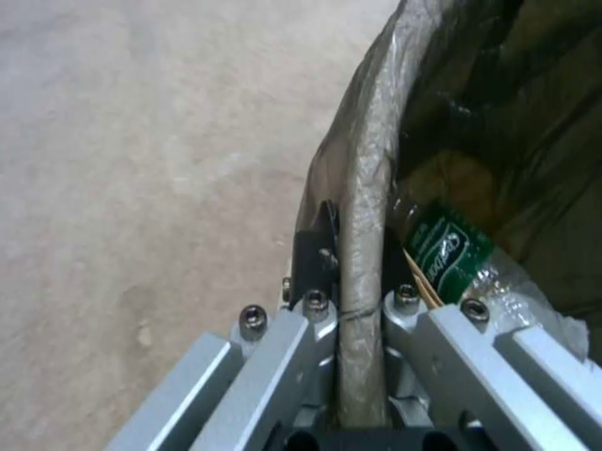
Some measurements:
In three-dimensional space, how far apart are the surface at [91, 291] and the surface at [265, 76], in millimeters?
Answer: 441 millimeters.
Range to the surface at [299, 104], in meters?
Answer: 0.616 meters.
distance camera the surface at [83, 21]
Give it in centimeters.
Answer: 73.8 centimeters.
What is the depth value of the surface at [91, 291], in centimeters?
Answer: 45.0 centimeters.
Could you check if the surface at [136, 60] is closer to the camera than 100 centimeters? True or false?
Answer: True.
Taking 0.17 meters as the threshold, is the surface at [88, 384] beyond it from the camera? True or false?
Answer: True.
